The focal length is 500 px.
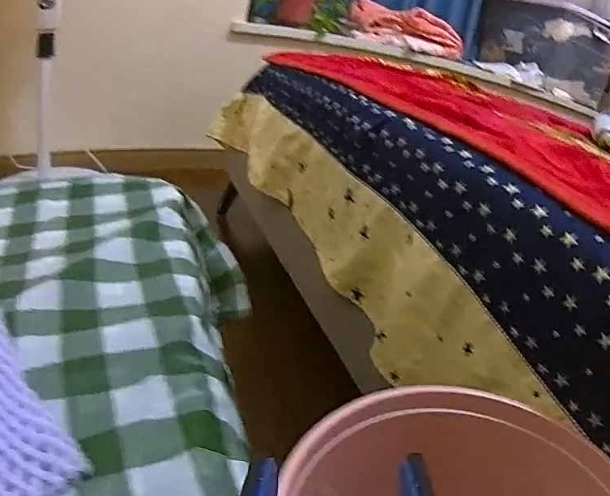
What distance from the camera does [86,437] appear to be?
0.224 metres

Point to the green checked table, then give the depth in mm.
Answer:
(80, 268), 351 mm

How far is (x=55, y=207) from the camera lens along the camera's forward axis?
0.454 metres

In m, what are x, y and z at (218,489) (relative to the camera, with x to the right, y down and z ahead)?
(-0.042, 0.109, 0.209)

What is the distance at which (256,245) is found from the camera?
119.9 centimetres

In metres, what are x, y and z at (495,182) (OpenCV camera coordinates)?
(0.161, -0.061, 0.407)

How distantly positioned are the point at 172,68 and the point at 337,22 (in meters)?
0.708

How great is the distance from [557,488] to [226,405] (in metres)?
0.240

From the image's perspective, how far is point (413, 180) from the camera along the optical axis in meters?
0.496

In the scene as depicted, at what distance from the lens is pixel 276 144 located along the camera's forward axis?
32.92 inches

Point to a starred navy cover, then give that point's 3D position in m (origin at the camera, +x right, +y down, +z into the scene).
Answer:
(582, 317), at (0.190, 0.041, 0.303)

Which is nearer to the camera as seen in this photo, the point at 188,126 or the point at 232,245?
the point at 232,245

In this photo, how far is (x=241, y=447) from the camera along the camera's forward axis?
25.5 cm

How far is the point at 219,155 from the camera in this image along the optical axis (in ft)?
5.257

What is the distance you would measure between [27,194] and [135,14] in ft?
3.556

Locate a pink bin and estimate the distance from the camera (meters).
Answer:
(420, 399), 0.313 meters

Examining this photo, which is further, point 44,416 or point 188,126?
point 188,126

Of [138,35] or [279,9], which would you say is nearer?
[138,35]

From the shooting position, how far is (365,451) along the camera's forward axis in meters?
0.301

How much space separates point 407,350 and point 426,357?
0.023 meters
